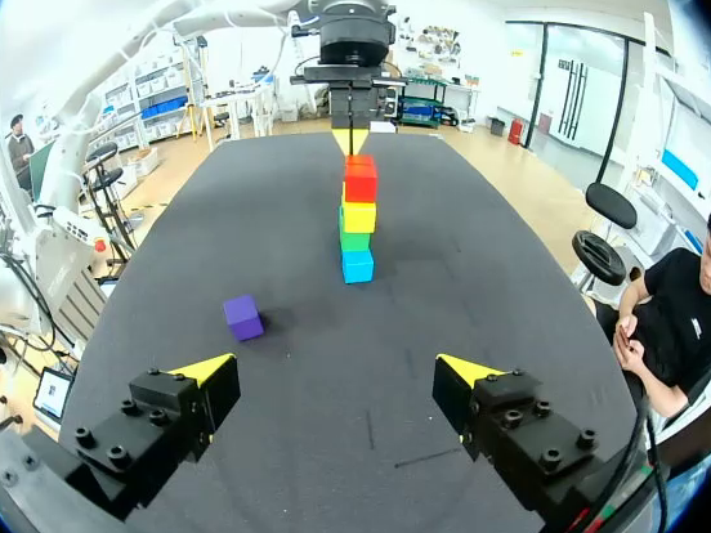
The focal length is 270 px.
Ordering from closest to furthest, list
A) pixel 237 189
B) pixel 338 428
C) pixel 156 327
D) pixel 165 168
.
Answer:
pixel 338 428 < pixel 156 327 < pixel 237 189 < pixel 165 168

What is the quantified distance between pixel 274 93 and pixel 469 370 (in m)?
4.391

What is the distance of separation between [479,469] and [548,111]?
16.251 feet

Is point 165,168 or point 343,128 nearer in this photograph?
point 343,128

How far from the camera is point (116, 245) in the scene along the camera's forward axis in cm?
125.8

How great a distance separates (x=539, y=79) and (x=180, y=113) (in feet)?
18.794

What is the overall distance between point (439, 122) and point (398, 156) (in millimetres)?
3870

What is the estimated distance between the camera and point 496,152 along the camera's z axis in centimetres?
303.8

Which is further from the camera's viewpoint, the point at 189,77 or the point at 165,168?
the point at 189,77

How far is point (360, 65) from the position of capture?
24.0 cm

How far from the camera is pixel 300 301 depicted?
28.6 centimetres

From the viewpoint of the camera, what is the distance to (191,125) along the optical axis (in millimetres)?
3402

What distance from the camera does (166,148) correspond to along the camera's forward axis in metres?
3.102

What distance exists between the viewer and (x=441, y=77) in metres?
3.459

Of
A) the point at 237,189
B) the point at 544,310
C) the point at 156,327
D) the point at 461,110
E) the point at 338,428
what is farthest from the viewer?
the point at 461,110

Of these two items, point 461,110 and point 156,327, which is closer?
point 156,327

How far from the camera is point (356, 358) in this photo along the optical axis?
0.790 feet

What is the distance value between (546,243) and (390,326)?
6.607 feet

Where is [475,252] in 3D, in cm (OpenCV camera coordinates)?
(17.0, -1.9, 35.8)

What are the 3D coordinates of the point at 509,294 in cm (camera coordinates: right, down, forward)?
(19.4, 3.5, 30.4)

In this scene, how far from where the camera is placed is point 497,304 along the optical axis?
0.955 ft

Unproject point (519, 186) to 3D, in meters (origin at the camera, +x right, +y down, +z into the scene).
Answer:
(1.699, -0.822, 2.354)

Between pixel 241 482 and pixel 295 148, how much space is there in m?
0.668
